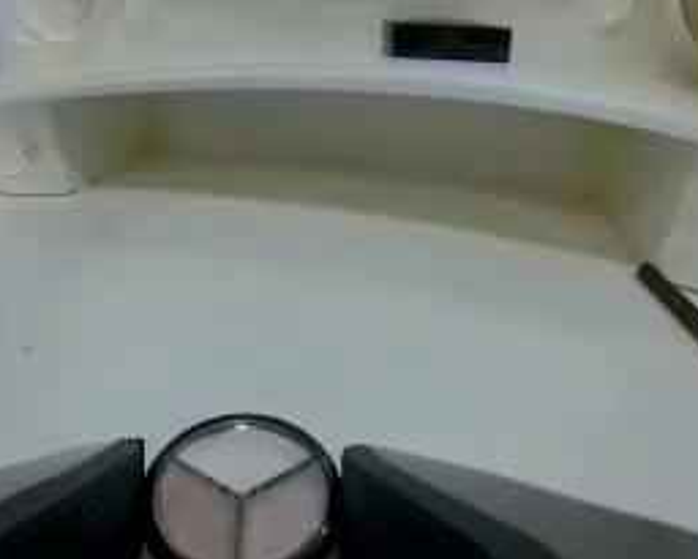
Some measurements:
How far does point (511, 323) lie from the point of view of this shot? [inches] Digits only. Answer: 7.1
how much farther is the white desk located at (451, 290) compared to the round eyeshadow compact located at (241, 516)
[inches] Digits only. Answer: 4.2
In this picture, how far from the camera is point (233, 170)? [inches] Digits only. Answer: 11.8
Please determine whether point (85, 478) is closer to the camera than point (167, 473). Return a boolean. Answer: true
closer to camera: point (235, 249) or point (28, 9)? Answer: point (235, 249)
Give me the depth of point (205, 342). [inches] Digits only. Answer: 6.3
